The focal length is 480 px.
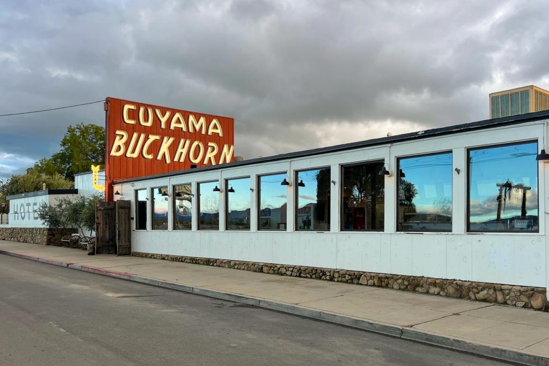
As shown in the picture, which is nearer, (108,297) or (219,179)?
(108,297)

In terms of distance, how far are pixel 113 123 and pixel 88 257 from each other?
7.24 m

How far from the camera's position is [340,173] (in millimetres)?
13242

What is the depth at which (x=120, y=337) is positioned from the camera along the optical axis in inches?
280

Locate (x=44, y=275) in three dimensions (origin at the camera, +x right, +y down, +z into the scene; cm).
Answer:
(-732, 293, 1523)

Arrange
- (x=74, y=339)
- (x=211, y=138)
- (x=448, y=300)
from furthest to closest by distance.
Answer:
1. (x=211, y=138)
2. (x=448, y=300)
3. (x=74, y=339)

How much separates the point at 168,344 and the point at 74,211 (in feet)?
68.8

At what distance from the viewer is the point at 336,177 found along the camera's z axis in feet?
43.7

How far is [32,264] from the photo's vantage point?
18.9 metres

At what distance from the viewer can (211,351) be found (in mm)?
6484

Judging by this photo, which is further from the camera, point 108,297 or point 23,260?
point 23,260

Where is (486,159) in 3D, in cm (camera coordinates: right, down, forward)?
(451, -50, 1018)

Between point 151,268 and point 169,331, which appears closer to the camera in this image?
point 169,331

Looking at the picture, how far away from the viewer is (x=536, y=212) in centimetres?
934

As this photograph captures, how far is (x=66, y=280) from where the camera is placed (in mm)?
13867

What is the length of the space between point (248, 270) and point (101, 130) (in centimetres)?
5147

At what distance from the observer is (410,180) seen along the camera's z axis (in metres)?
11.7

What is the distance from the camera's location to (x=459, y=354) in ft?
21.9

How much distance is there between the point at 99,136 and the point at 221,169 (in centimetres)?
4899

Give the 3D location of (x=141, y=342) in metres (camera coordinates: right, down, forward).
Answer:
(-1.90, 2.28, 6.83)

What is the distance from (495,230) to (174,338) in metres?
6.82

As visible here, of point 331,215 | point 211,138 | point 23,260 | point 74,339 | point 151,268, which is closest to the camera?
point 74,339

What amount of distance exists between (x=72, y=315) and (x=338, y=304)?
16.7 feet
